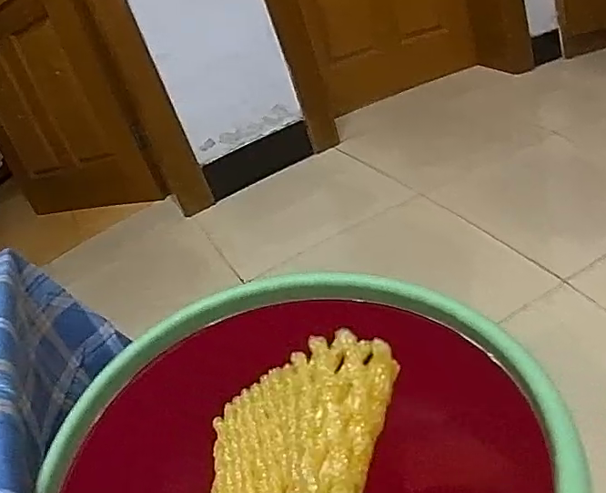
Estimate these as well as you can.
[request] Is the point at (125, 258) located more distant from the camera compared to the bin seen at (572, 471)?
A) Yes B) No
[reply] A
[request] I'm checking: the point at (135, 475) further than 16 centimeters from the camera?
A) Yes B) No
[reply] A
